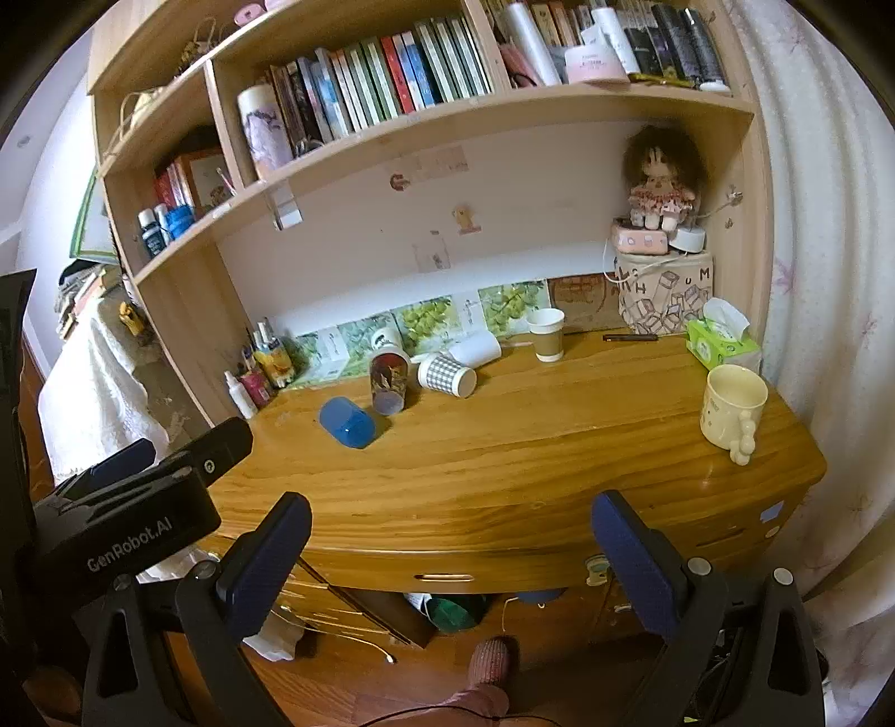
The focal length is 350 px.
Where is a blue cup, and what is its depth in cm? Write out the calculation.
Location: (347, 421)
Opposite edges: (335, 439), (360, 407)
Size in pixels = √((360 − 335)² + (439 − 407)²) = 41 px
Physical size ≈ 6.7 cm
Distance = focal length × physical size / size in pixels = 350 × 6.7 / 41 = 57.2 cm
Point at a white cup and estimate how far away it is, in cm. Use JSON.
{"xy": [476, 348], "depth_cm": 64.7}
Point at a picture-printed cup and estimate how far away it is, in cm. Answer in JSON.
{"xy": [387, 381], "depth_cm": 60.0}
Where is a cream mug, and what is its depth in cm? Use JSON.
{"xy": [730, 412], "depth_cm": 31.6}
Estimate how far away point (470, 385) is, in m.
0.597
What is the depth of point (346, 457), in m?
0.552
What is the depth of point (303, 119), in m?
0.405
